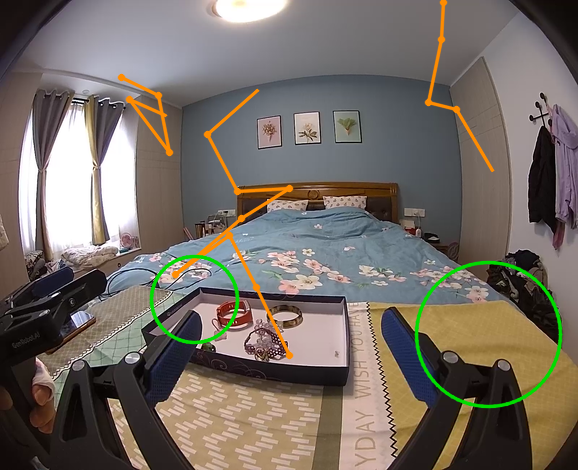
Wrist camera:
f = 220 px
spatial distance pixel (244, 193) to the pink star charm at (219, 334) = 2394 mm.
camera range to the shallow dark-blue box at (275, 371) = 228 mm.
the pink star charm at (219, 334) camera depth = 318 mm.
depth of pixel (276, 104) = 2251 mm.
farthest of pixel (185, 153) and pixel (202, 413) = Pixel (185, 153).
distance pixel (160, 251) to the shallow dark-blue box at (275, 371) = 2800 mm.
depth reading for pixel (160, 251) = 2494 mm.
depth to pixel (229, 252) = 1153 mm.
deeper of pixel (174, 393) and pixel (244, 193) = Pixel (244, 193).
